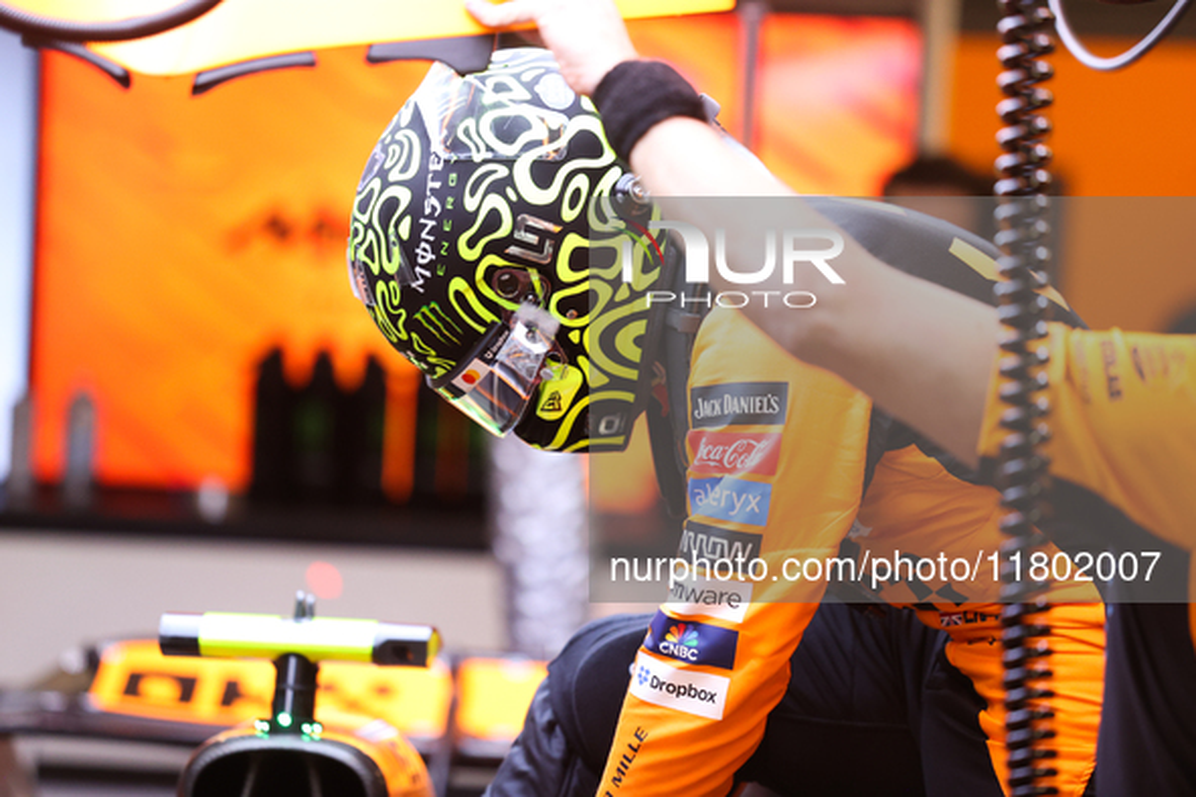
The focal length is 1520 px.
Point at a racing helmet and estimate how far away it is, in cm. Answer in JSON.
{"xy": [510, 255], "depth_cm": 114.9}
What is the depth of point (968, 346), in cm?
84.7
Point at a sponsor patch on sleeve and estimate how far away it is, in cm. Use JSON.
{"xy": [678, 688], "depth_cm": 100.0}
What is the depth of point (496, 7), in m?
0.99
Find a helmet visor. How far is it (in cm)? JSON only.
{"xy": [498, 377], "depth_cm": 119.3}
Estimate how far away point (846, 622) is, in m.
1.27
